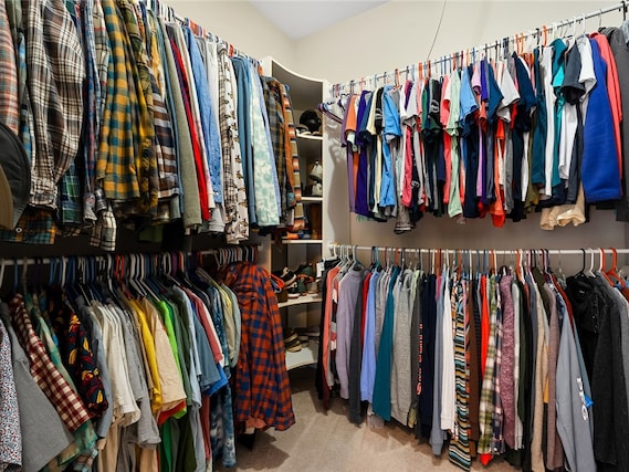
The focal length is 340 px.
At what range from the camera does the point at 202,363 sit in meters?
1.29

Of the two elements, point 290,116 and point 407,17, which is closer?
point 290,116

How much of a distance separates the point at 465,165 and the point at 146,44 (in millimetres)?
1341

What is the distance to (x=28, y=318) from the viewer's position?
991 mm

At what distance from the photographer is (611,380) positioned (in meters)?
1.27

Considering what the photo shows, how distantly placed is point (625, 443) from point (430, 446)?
2.58ft

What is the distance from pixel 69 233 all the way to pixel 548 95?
1.82 meters

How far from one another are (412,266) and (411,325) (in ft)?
1.60

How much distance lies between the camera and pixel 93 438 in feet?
3.18

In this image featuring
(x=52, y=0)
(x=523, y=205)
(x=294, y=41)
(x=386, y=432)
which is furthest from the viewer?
(x=294, y=41)

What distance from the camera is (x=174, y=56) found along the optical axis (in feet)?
3.88

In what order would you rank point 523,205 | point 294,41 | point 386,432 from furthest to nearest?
point 294,41 > point 386,432 > point 523,205

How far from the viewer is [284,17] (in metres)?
2.59

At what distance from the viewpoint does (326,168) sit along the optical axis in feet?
7.29

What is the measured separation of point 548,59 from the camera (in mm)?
1408

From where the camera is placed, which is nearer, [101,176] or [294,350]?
[101,176]

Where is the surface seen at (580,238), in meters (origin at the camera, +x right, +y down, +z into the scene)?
(1.38, 0.01, 1.72)

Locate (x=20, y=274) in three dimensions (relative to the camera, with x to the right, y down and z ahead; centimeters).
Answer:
(-109, 14, 131)

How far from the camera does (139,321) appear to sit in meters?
1.18

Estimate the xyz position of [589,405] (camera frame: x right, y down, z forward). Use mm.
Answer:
(1067, 655, 1280)

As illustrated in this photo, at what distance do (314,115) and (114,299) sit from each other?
5.41ft

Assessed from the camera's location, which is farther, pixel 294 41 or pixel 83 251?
pixel 294 41

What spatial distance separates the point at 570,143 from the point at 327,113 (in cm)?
126
